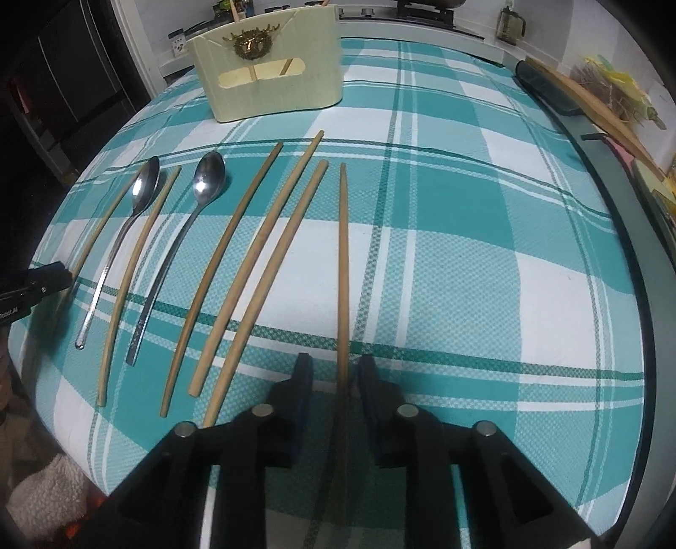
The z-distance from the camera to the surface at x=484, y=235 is 15.4 cm.
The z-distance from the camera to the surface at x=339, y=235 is 16.2 cm.
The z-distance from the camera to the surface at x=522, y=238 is 15.1 cm.
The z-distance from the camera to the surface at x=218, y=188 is 18.4 cm.
